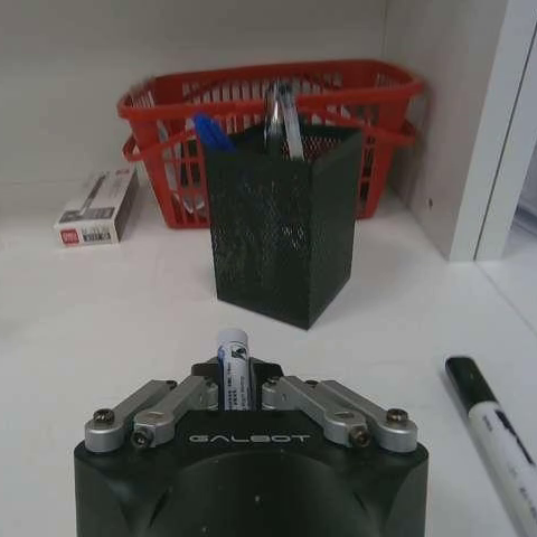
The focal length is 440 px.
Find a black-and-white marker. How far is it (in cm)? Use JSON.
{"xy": [507, 444], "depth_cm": 18.5}
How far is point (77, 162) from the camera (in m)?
0.55
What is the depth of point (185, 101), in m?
0.49
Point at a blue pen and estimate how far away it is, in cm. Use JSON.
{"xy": [210, 132], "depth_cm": 24.7}
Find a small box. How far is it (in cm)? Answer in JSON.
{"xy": [97, 206], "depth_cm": 42.4}
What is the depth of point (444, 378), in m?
0.23
